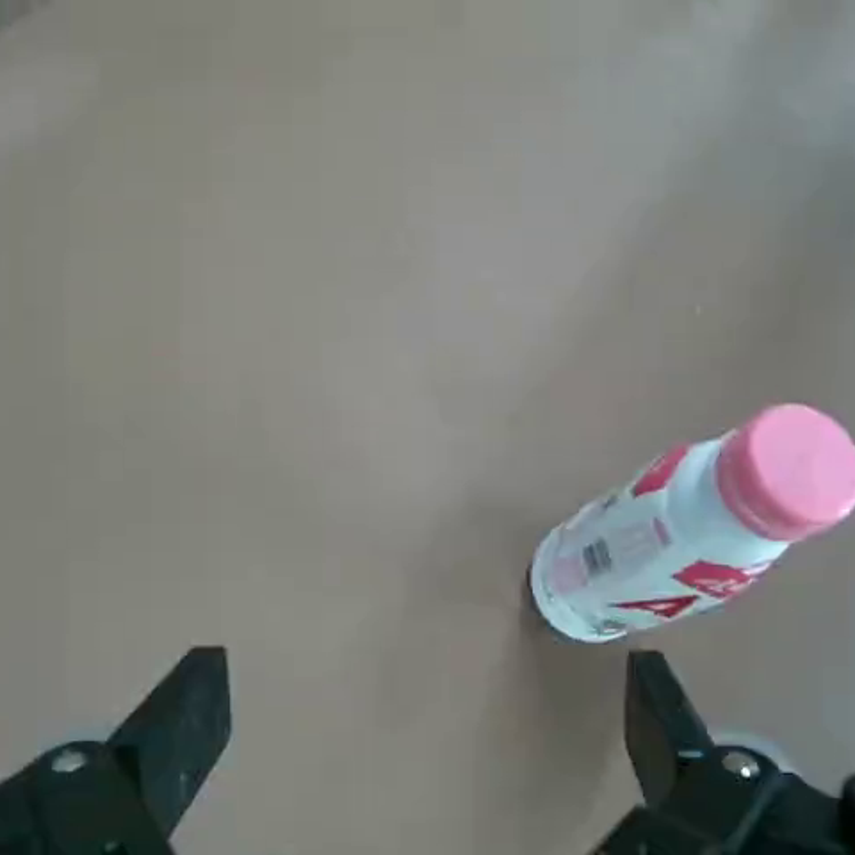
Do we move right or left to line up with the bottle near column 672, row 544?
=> right
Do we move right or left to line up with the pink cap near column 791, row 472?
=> right
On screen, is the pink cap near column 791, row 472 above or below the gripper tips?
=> above
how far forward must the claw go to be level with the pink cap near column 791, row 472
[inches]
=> 2.3in
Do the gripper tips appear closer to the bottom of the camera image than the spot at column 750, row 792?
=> no
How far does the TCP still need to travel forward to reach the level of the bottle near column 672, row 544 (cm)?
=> 9.3cm
